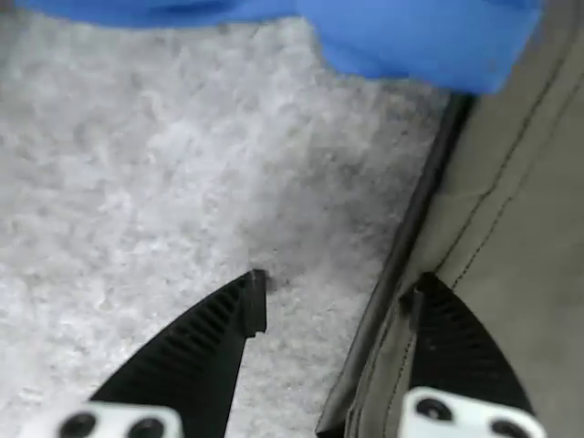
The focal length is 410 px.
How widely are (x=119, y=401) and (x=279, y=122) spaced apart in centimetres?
6.6

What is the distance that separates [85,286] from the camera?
12.2cm

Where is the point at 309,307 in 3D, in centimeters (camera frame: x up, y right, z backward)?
(-2.8, 0.9, -12.7)

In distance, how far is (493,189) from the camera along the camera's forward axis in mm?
101

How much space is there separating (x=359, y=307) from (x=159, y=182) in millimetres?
70

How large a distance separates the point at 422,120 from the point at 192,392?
0.08 meters

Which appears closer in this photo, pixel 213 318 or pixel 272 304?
pixel 213 318

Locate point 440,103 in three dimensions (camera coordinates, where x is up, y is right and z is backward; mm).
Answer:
(25, 35, -92)

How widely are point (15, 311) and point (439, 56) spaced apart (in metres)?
0.14

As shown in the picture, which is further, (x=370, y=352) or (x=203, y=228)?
(x=370, y=352)

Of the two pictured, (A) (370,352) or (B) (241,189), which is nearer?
(B) (241,189)

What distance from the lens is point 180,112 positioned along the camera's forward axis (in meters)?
0.09

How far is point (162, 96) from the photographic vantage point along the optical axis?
92 mm

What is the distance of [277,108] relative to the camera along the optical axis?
9.3 centimetres

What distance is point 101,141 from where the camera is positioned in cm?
9.7

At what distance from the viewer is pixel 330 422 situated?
155 millimetres

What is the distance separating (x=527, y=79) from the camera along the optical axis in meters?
0.09
